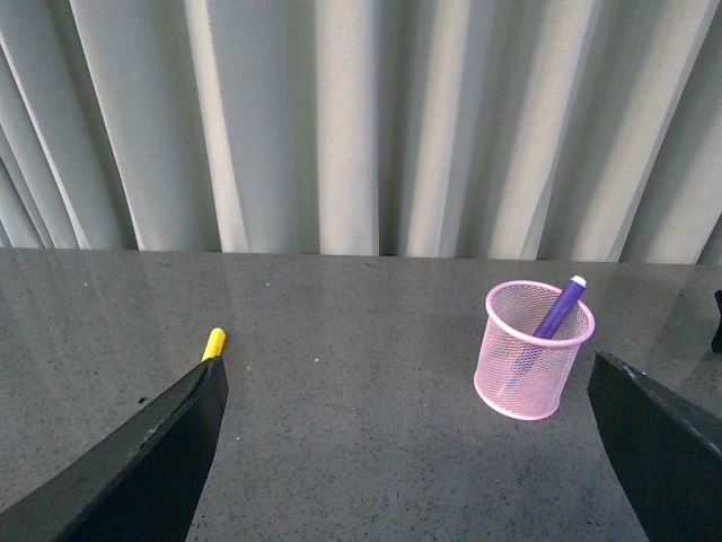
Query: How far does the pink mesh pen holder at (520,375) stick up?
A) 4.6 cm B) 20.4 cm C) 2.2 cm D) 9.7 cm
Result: D
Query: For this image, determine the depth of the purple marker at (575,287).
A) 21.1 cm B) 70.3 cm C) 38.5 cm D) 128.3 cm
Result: C
